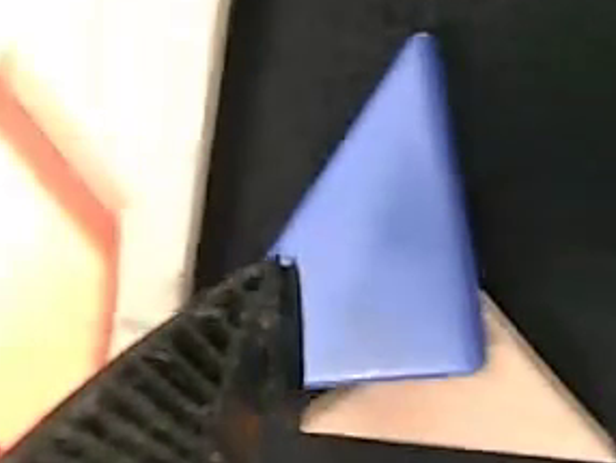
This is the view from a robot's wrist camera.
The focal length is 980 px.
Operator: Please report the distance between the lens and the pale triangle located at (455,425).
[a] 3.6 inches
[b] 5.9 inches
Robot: b
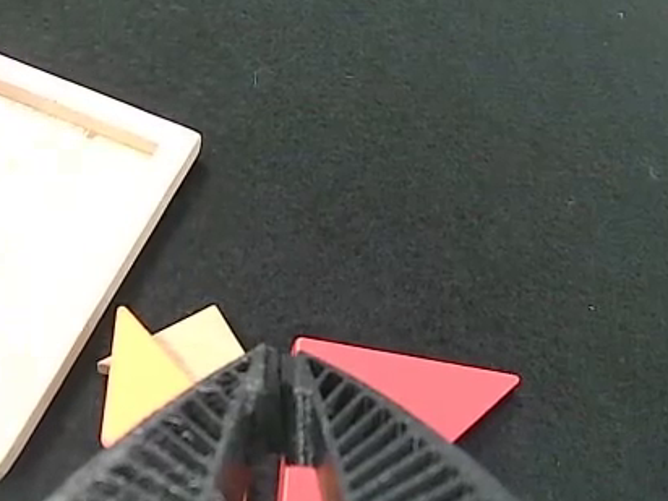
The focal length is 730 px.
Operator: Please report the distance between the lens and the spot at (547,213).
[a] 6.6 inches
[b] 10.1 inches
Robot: b
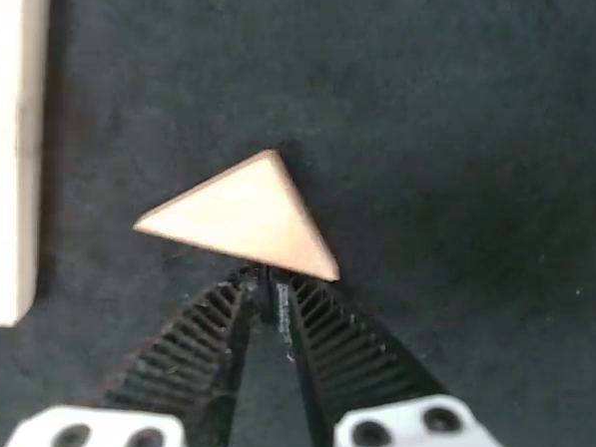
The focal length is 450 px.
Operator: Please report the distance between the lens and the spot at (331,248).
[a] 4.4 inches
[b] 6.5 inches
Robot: a
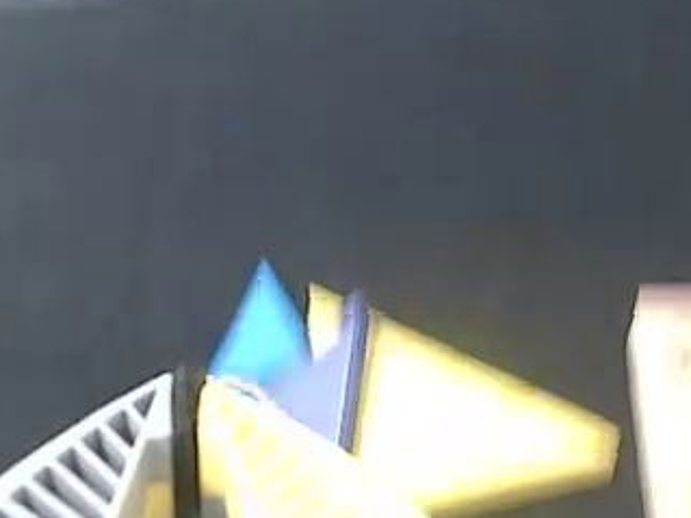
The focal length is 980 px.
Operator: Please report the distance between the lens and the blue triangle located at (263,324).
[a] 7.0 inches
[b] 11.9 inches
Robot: b
